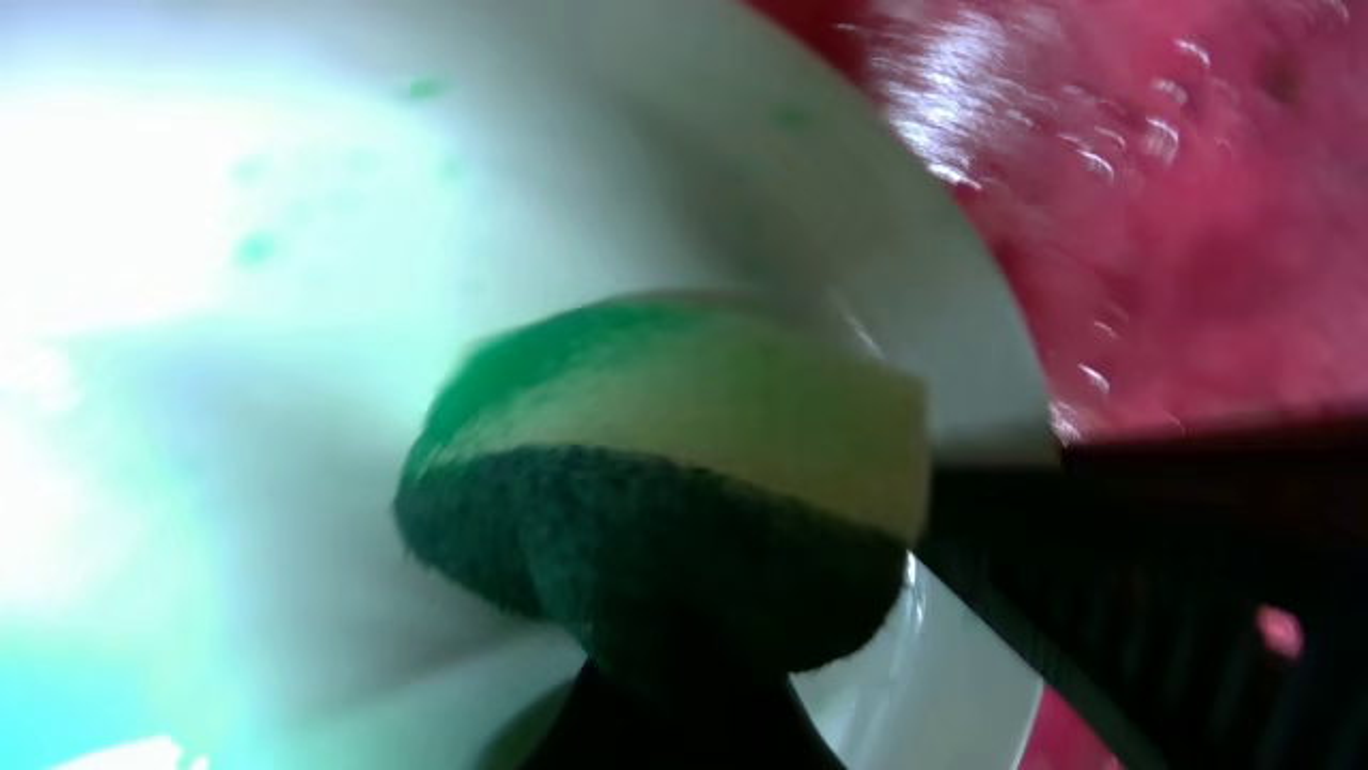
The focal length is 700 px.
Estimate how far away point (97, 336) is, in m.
0.06
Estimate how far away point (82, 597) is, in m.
0.07
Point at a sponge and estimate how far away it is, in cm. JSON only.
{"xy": [663, 484], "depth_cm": 6.9}
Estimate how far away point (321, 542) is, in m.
0.08
